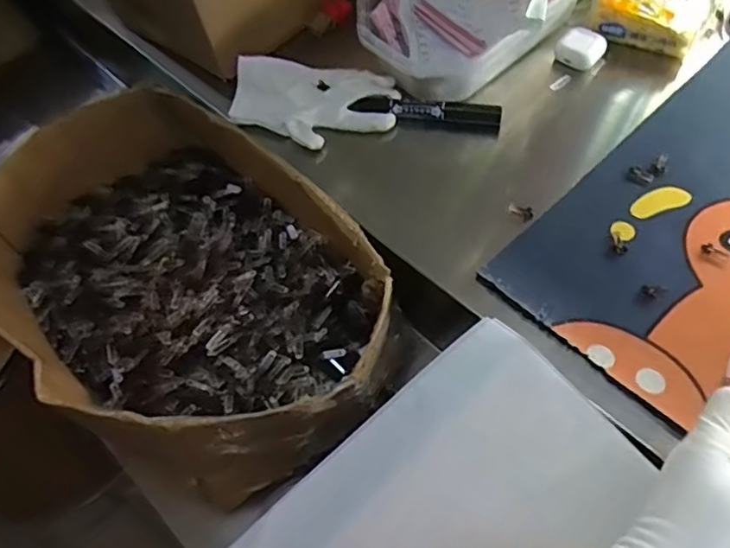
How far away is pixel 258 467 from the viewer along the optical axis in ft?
1.834

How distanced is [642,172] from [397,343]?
280mm

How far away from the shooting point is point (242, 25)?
26.50 inches

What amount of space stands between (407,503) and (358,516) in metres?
0.032

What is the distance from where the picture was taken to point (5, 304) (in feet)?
1.964

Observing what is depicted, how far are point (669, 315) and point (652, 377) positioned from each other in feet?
0.189

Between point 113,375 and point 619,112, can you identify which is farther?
point 619,112

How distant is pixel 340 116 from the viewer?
629 mm

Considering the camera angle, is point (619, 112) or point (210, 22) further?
point (619, 112)

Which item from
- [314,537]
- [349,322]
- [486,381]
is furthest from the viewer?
[349,322]

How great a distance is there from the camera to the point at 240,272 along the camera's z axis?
0.640 metres

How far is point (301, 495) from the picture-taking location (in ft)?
1.334

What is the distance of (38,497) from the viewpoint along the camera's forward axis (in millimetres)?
1382

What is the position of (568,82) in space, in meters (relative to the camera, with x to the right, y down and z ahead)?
(0.216, -0.203, 0.637)

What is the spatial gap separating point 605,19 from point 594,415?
0.434m

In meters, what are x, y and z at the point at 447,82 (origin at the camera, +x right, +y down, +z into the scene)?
(0.083, -0.194, 0.619)

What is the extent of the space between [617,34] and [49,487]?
1391 millimetres

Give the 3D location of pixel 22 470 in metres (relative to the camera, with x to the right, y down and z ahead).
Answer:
(-0.702, 0.405, 1.327)

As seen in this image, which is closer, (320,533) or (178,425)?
(320,533)

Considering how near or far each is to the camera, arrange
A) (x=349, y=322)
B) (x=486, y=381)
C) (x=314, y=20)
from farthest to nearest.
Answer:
1. (x=314, y=20)
2. (x=349, y=322)
3. (x=486, y=381)

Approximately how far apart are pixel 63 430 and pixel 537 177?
3.497 feet

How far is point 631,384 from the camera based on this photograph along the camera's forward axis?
44.3cm

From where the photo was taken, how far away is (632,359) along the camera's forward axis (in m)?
0.454
